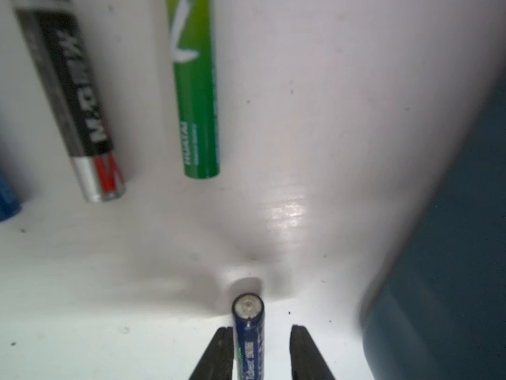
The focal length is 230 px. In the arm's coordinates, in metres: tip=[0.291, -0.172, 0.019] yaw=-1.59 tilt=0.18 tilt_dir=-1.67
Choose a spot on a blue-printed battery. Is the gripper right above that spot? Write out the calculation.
Blue-printed battery: at (247, 304)
Going straight down, the gripper lands at: (264, 334)
Error right in the image ≈ -0.006 m
Error up in the image ≈ 0.012 m
Image right, in the arm's axes = (cos(yaw), sin(yaw)) = (cos(-1.59), sin(-1.59)) = (-0.019, -1.000)
Image up, in the arm's axes = (-sin(yaw), cos(yaw)) = (1.000, -0.019)
Move = error right * image right + error up * image up = -0.006 * (-0.019, -1.000) + 0.012 * (1.000, -0.019) = (0.012, 0.006) m
Target = tip + move = (0.291, -0.172) + (0.012, 0.006) = (0.303, -0.166) m
Length of the move = sqrt(0.012^2 + 0.006^2) = 0.013 m
Lined up (within 0.02 m)? 0.013 < 0.02, so yes
